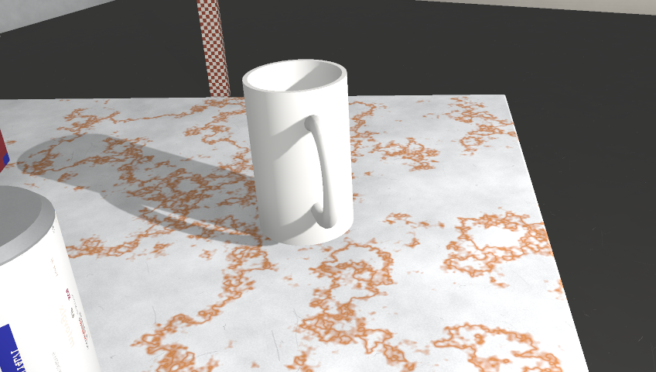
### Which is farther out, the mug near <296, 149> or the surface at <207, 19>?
the surface at <207, 19>

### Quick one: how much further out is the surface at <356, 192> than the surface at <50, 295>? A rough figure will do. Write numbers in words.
twenty-three centimetres

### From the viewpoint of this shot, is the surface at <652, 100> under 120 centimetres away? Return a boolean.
false

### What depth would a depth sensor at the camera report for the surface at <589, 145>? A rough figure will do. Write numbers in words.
one hundred ninety-nine centimetres

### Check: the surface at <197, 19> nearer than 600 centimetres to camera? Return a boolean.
true

